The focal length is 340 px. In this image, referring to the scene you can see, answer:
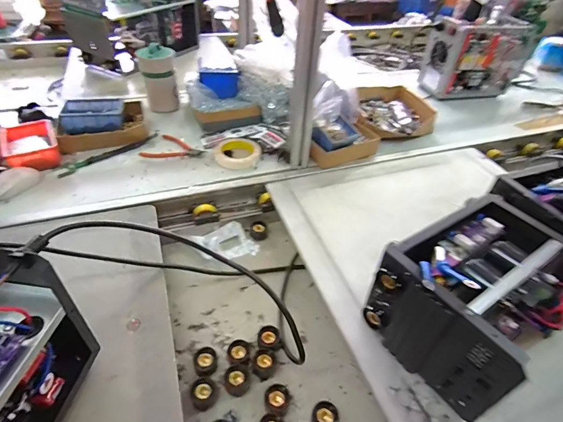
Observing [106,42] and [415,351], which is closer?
[415,351]

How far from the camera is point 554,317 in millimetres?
446

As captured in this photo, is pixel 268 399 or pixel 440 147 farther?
pixel 440 147

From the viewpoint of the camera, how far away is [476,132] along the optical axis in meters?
1.005

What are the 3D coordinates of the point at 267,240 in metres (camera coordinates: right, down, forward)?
(-0.030, 0.064, 0.742)

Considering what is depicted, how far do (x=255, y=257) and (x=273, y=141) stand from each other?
308 millimetres

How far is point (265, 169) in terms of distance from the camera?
79.4 cm

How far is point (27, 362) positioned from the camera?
0.333 metres

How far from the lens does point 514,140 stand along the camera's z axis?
97.9 cm

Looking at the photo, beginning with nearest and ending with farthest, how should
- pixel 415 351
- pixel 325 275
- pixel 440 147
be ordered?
pixel 415 351 → pixel 325 275 → pixel 440 147

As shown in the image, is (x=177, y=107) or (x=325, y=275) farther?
(x=177, y=107)

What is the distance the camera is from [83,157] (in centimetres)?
79.0

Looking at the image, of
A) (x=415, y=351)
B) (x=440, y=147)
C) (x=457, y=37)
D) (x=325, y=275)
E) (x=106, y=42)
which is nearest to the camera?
(x=415, y=351)

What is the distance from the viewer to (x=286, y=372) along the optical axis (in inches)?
21.22

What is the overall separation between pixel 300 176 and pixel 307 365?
1.348ft

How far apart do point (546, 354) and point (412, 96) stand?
78.7cm

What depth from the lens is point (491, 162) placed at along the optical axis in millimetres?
851

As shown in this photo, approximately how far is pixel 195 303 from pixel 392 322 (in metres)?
0.347

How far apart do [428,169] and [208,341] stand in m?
0.633

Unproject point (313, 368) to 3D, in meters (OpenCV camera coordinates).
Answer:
(0.051, 0.249, 0.540)

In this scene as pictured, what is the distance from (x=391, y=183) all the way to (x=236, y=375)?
1.732 feet

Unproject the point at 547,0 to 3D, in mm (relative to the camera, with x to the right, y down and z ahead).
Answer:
(1298, -1028, 1664)

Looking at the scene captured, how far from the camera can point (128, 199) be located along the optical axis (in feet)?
2.263
